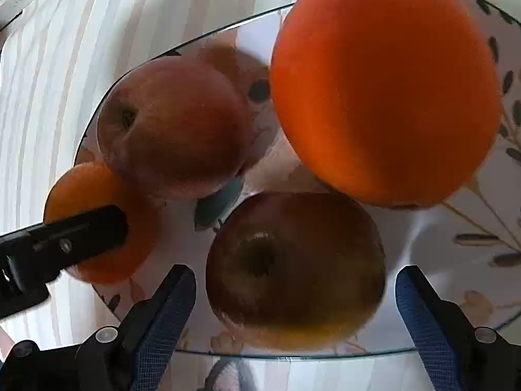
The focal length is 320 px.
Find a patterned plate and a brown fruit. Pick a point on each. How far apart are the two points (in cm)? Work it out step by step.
Patterned plate: at (493, 243), depth ≈ 11.9 cm
Brown fruit: at (295, 264), depth ≈ 9.1 cm
Offset across the image ≈ 8.6 cm
Depth offset = 11.9 − 9.1 = 2.8 cm
Distance = √(offset across the image² + depth offset²) = √(8.6² + 2.8²) = 9.0 cm
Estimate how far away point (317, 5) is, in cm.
7.6
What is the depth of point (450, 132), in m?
0.074
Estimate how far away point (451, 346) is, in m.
0.067
